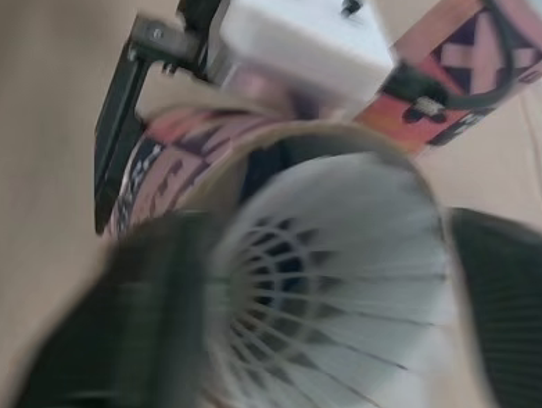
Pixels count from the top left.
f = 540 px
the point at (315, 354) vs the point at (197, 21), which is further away the point at (197, 21)
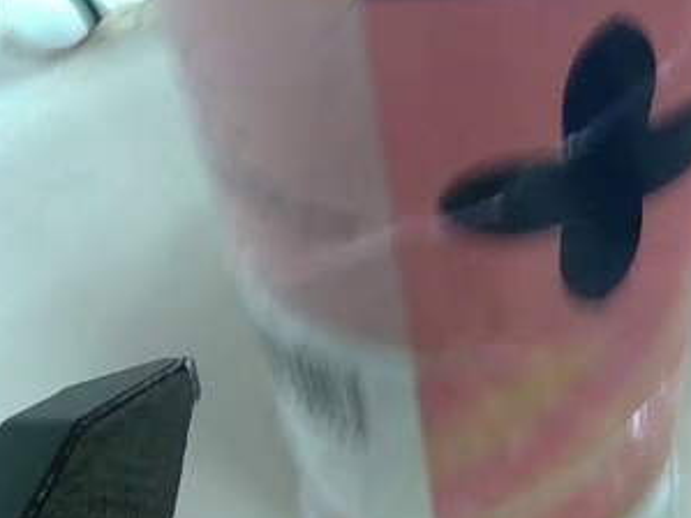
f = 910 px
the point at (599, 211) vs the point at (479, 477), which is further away the point at (479, 477)
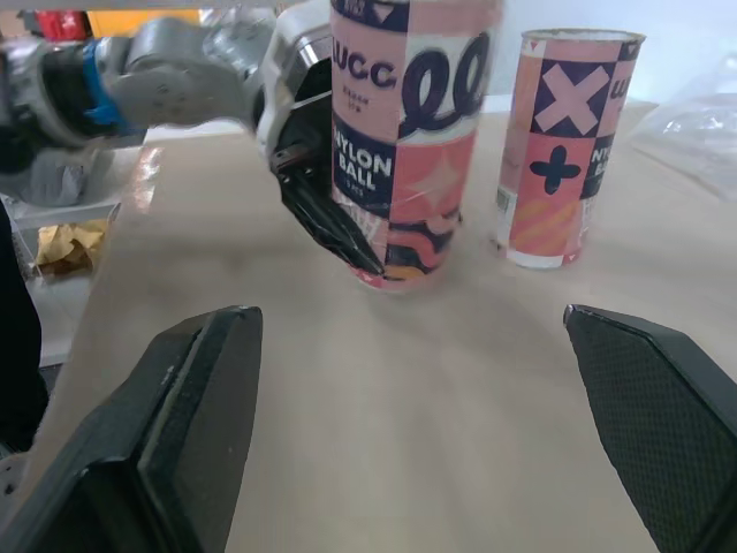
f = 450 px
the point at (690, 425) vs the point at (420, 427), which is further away the point at (420, 427)
